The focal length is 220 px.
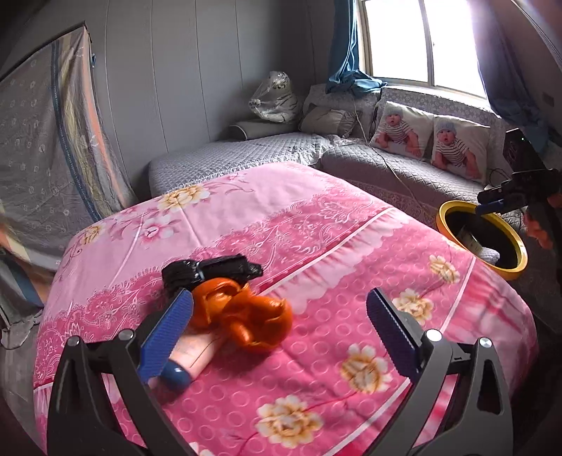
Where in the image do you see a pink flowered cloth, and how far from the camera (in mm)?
(316, 225), 347 mm

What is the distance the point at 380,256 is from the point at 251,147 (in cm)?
134.6

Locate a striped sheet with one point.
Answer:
[46,140]

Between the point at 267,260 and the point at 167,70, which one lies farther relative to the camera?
the point at 167,70

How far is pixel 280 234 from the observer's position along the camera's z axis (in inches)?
13.19

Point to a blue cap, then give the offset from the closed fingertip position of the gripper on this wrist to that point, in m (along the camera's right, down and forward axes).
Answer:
(176,376), offset (-0.088, 0.090, 0.004)

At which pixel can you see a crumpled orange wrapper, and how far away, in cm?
[246, 312], 18.8 cm

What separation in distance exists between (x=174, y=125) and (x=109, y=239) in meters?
1.555

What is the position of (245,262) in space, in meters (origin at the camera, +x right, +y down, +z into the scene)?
(-0.042, 0.041, 0.253)

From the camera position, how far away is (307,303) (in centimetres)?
22.8

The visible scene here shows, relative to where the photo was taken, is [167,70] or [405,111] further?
[167,70]

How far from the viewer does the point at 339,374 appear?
15.4 cm

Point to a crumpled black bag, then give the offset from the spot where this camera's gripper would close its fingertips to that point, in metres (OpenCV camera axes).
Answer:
(207,268), offset (-0.085, 0.013, 0.110)

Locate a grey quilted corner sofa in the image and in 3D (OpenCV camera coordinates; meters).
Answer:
[397, 168], at (0.562, -0.285, 0.906)

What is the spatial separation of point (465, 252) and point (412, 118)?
1261mm

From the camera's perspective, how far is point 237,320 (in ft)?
0.608

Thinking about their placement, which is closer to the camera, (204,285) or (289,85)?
(204,285)

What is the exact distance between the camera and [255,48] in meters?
1.554

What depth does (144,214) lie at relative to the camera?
0.420m

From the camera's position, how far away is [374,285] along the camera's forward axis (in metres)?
0.232

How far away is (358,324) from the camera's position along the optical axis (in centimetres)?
19.4

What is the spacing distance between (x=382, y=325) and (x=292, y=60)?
2.568 metres

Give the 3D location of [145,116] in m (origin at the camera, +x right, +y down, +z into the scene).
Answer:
(-1.088, -0.902, 1.319)
